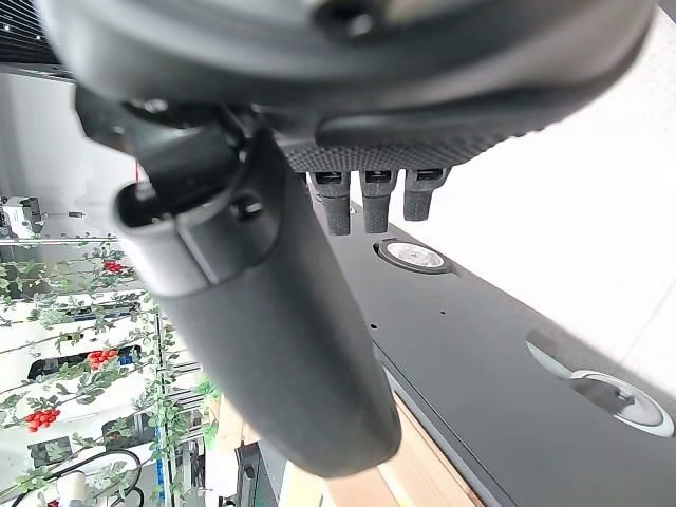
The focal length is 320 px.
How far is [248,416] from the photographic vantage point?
7.2cm

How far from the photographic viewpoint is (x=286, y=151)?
0.078 meters

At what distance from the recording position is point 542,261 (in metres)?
0.627

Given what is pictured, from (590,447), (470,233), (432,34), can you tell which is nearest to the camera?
(432,34)

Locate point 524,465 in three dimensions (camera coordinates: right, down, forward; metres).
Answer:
(0.198, 0.213, 0.330)

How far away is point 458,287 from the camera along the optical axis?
0.665 metres

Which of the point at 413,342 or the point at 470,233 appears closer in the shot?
the point at 413,342

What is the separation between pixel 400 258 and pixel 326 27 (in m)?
0.728

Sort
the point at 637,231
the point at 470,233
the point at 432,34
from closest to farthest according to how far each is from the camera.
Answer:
the point at 432,34 < the point at 637,231 < the point at 470,233

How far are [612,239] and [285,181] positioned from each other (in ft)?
2.177

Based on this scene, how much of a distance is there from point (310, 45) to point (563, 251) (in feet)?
2.285

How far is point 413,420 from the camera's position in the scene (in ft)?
1.240

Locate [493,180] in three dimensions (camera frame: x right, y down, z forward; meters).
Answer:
(0.346, -0.181, 0.695)

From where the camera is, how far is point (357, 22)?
0.143 feet

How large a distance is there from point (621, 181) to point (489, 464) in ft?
1.607

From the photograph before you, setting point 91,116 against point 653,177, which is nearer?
point 91,116

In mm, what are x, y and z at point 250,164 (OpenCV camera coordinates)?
(-15, -17, 56)

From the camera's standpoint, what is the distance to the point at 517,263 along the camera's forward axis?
67.0 centimetres

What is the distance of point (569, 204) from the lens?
0.576 m

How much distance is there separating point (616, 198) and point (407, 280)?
14.65 inches

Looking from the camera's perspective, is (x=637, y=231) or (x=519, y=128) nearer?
(x=519, y=128)

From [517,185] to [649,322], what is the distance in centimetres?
32.5

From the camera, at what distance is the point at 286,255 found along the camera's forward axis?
0.199 feet
